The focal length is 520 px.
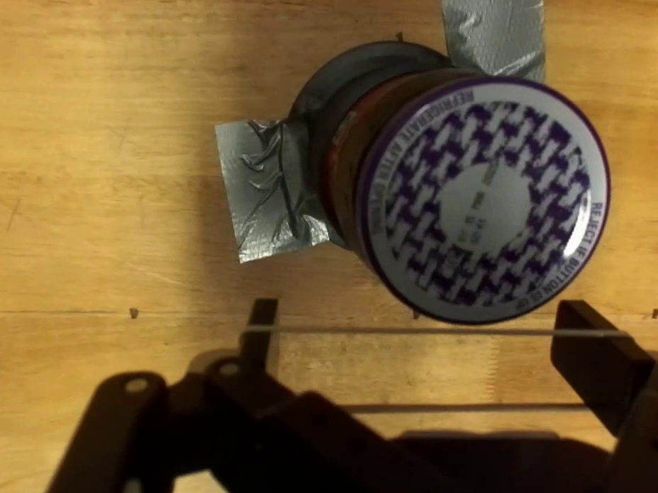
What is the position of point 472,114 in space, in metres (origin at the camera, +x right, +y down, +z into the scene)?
(0.034, -0.031, 0.123)

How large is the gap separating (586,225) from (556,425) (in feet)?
0.73

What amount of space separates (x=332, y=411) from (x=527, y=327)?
232 millimetres

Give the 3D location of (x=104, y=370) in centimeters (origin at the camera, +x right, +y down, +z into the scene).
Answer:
(-12.3, 6.8, 28.3)

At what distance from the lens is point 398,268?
0.13m

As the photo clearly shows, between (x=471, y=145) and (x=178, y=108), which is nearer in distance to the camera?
(x=471, y=145)

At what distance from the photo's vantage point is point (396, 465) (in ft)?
0.26

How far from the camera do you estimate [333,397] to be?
0.30 meters

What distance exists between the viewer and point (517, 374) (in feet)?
0.99

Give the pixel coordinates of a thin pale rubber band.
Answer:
[413, 331]

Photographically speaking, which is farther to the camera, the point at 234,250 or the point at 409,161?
the point at 234,250

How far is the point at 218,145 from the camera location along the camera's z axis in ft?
0.84

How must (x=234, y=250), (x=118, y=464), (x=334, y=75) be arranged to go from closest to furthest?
1. (x=118, y=464)
2. (x=334, y=75)
3. (x=234, y=250)

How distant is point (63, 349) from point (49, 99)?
13.0cm

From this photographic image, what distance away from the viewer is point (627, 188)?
277 millimetres

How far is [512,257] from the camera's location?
0.439 ft

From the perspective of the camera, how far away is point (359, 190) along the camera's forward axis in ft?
0.43

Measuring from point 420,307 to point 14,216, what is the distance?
0.722 feet
